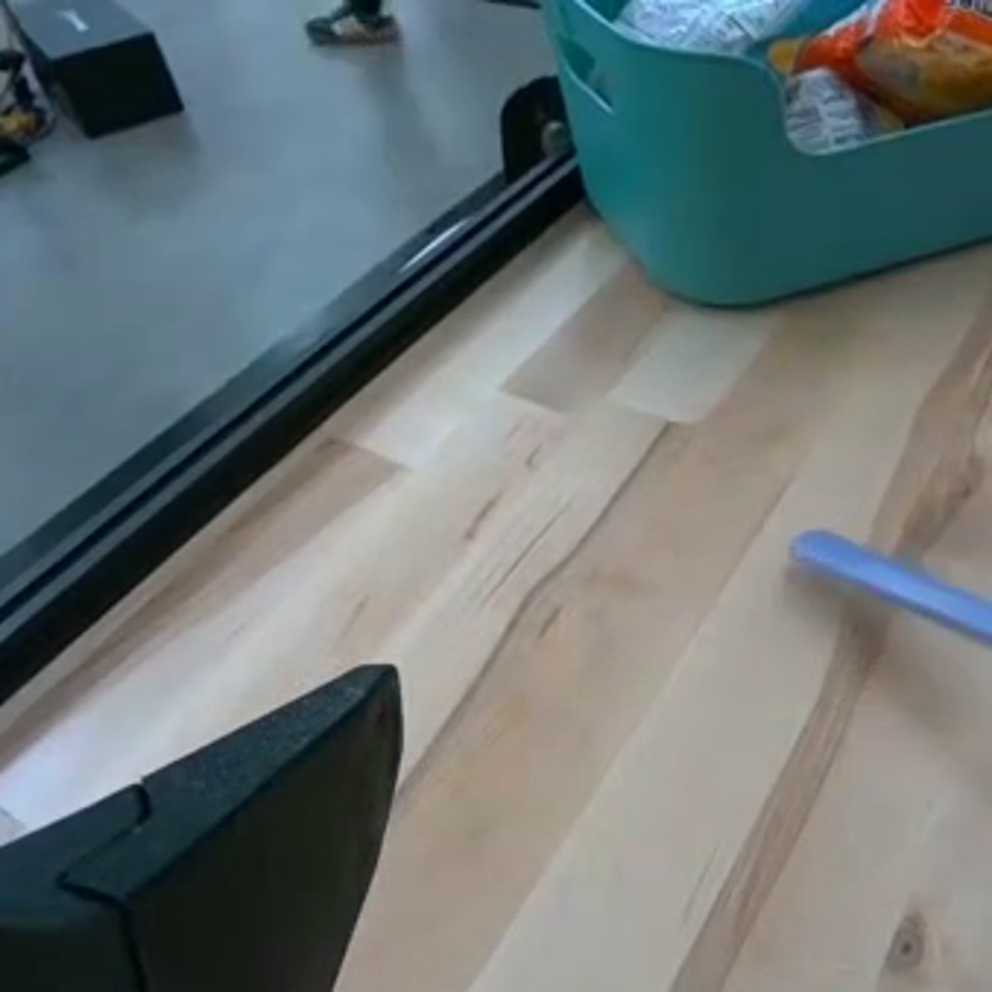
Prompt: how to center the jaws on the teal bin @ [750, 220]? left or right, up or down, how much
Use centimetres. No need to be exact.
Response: 4 to the right, then 4 up

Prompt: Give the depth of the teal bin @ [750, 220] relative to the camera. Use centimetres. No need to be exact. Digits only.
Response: 38

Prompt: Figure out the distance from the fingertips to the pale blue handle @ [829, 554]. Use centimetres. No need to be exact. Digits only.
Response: 21

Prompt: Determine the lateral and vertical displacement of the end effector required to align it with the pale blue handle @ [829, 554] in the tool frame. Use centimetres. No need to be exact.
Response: 5 to the right, then 6 down

